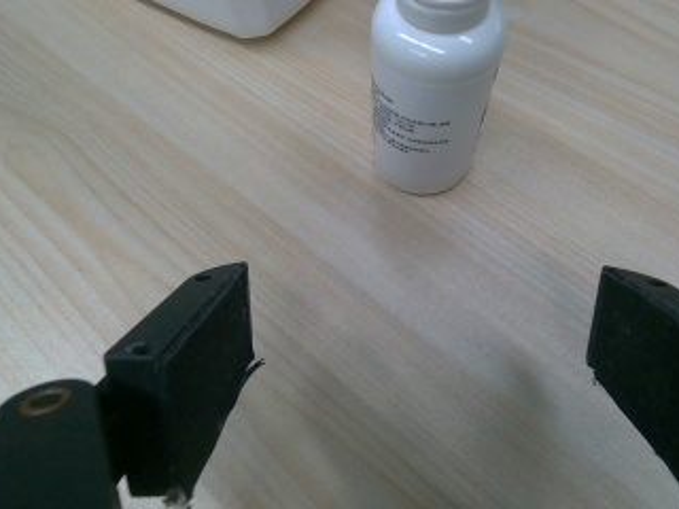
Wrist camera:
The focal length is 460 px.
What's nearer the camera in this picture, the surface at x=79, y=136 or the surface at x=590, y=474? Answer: surface at x=590, y=474
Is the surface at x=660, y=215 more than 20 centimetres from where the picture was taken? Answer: no
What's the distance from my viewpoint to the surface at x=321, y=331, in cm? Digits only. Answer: 12.5
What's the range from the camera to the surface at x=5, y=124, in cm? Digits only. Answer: 16.4
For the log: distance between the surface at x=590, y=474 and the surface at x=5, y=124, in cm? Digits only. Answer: 20.6
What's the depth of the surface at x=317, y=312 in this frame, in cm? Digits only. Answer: 12.7
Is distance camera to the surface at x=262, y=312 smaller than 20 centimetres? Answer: yes
